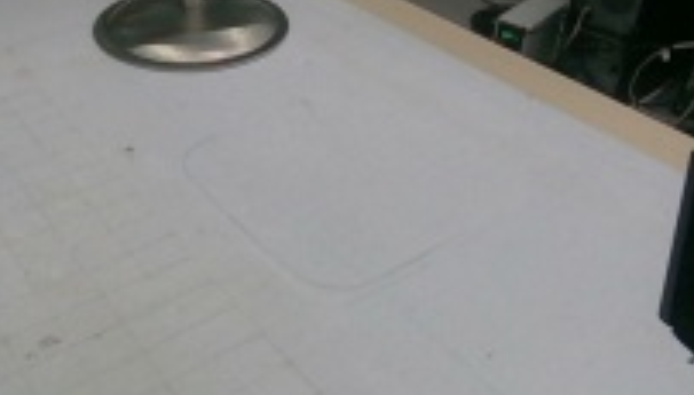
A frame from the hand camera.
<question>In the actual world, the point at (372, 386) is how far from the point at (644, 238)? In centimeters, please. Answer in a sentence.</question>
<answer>That's roughly 17.3 centimeters.</answer>
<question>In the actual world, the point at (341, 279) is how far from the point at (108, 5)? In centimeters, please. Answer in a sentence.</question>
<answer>That's roughly 35.2 centimeters.</answer>
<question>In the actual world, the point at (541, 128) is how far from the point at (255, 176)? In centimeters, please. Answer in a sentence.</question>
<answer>That's roughly 18.2 centimeters.</answer>
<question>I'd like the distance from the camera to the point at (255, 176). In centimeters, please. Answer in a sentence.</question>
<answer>It's about 41.2 centimeters away.</answer>
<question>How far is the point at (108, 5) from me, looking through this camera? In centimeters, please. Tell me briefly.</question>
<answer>Estimated at 58.0 centimeters.</answer>
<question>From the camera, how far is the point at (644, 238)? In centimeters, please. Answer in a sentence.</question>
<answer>It's about 40.0 centimeters away.</answer>
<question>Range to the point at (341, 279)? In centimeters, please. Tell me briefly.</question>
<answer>35.6 centimeters or so.</answer>
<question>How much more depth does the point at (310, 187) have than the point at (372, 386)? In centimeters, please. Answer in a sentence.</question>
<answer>The point at (310, 187) sits 9.9 centimeters further back.</answer>
